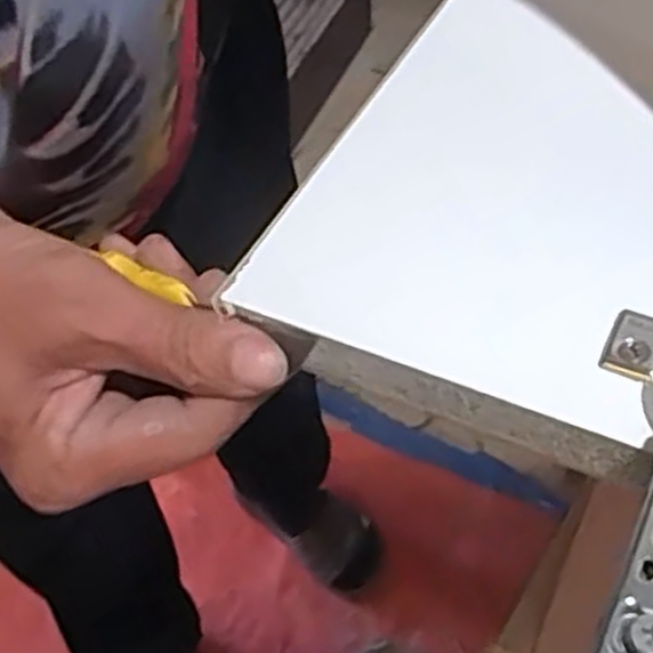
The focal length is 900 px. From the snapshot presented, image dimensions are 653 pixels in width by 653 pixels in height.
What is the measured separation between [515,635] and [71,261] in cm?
34.5

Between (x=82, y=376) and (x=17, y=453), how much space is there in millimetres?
27

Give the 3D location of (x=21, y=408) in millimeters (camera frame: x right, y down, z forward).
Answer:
(-82, 22, 250)

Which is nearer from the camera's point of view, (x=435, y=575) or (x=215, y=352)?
(x=215, y=352)

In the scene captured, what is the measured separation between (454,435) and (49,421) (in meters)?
1.066

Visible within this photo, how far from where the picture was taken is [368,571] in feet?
3.719

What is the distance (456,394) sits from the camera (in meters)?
0.242

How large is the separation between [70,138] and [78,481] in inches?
5.57

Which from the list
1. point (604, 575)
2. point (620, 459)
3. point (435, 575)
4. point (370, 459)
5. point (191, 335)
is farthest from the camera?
point (370, 459)

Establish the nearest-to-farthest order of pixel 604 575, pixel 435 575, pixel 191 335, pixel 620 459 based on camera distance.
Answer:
1. pixel 620 459
2. pixel 191 335
3. pixel 604 575
4. pixel 435 575

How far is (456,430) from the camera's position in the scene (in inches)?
50.33

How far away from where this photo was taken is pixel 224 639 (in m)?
1.085

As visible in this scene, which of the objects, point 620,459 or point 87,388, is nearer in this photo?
point 620,459

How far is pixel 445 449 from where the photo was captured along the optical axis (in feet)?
4.129

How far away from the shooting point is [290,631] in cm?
109.6

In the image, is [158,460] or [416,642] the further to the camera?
[416,642]

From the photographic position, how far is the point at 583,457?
0.233 meters

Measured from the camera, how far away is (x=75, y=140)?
1.125ft

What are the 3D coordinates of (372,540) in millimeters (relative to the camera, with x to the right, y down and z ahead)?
(59, 276, 1146)

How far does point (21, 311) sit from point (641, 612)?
0.171 m

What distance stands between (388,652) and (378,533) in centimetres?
15.0

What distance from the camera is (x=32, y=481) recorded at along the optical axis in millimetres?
253

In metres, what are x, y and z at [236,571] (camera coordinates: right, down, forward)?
(-0.116, 0.318, 1.167)
